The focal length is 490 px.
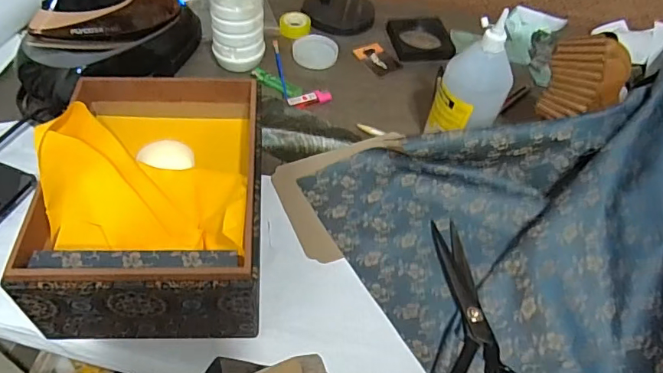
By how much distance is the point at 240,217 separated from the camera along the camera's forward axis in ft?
1.40

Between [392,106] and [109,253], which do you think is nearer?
[109,253]

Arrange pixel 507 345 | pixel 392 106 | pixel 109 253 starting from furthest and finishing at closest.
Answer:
1. pixel 392 106
2. pixel 507 345
3. pixel 109 253

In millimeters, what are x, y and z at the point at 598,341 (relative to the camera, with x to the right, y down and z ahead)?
(262, 152, 515)

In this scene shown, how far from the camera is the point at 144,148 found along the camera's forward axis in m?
0.53

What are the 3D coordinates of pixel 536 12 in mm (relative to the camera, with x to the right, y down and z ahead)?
(346, -297, 859)

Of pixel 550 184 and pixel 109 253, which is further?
pixel 550 184

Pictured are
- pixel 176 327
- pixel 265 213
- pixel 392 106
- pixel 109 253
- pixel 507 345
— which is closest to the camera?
pixel 109 253

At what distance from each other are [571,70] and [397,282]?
1.019 ft

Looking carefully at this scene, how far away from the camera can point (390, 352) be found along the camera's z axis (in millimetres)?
494

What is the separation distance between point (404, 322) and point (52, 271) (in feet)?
1.10

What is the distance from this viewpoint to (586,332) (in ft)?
1.69

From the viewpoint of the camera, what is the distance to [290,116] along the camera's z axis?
0.68m

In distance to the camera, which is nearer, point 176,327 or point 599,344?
point 176,327

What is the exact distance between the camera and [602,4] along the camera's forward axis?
85.4cm

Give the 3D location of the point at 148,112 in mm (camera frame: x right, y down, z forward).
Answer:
(-222, -89, 574)

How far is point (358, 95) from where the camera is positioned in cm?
72.2

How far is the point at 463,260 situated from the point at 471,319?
7.1cm

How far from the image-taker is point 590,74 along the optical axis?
577 mm

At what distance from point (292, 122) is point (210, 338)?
0.31 m

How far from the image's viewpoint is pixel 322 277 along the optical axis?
534mm

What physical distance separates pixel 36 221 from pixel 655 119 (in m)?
0.71

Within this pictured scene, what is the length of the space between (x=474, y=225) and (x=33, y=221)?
471mm
